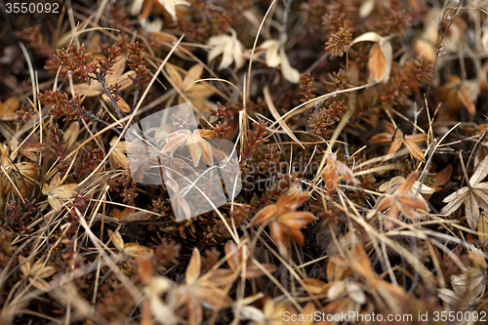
### How far is the curled dry leaf near (201, 290) to the dried sprig near (285, 219)?
Approx. 0.058 m.

### Can you tell me which is farther away, the brown leaf near (193, 267) or the spot at pixel (0, 190)?
The spot at pixel (0, 190).

### Quick one: depth of the dried sprig near (285, 219)?
Approx. 0.217 m.

### How far is it from the spot at pixel (367, 221) over to the brown leaf near (193, 267)?
Approx. 0.104 m.

